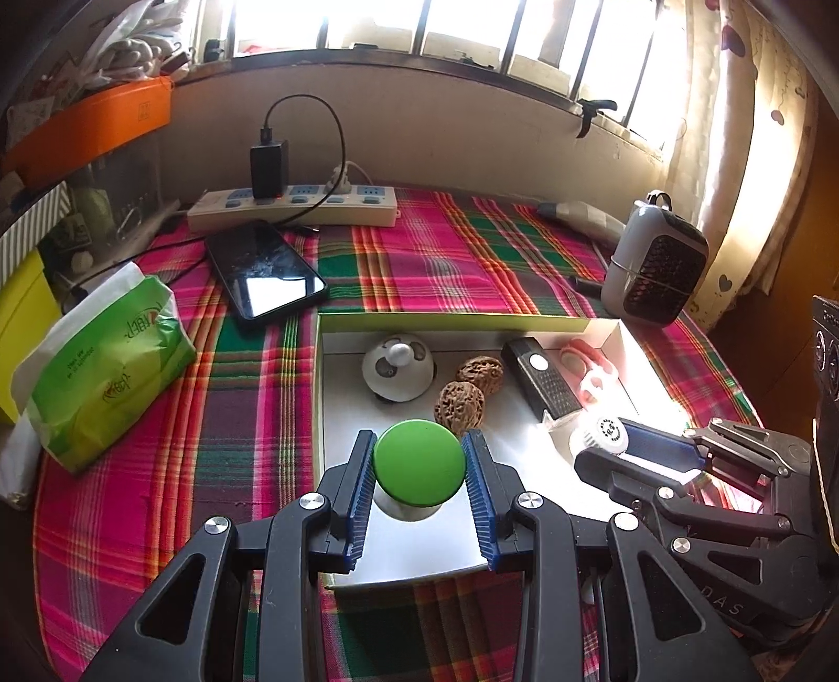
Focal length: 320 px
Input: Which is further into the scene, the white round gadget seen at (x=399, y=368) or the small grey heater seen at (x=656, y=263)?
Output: the small grey heater
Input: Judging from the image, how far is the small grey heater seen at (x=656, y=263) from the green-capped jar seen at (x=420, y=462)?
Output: 11.7 inches
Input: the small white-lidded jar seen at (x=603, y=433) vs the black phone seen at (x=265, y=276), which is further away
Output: the black phone
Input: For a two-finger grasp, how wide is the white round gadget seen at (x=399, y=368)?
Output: 1.7 inches
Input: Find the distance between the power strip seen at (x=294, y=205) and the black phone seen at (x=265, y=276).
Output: 4.7 inches
